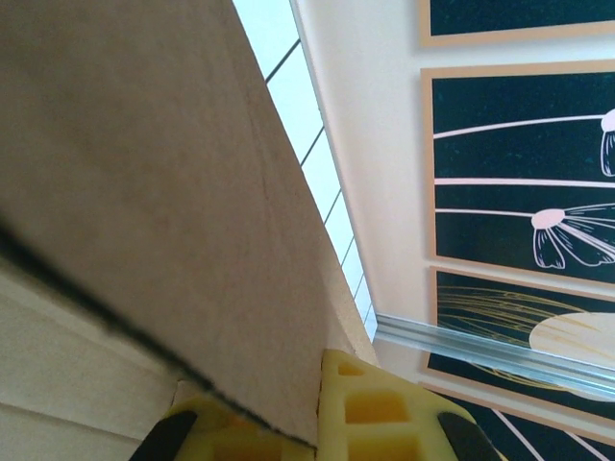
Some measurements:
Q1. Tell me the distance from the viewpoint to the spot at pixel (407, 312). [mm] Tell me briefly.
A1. Roughly 792 mm.

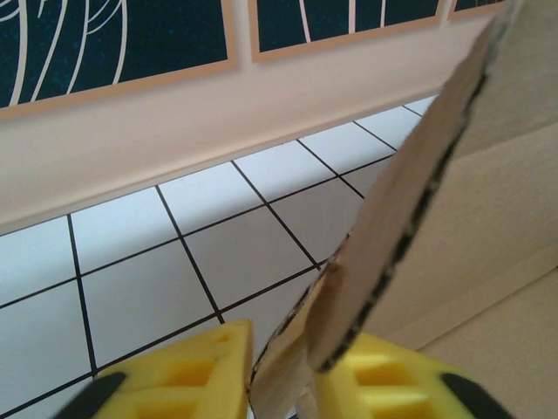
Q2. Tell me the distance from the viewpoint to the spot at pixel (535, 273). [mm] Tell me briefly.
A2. Roughly 289 mm.

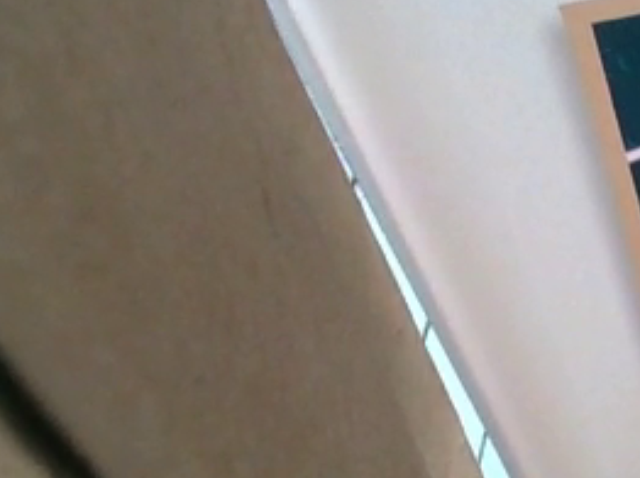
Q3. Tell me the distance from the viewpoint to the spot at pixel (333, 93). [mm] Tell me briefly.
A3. Roughly 465 mm.

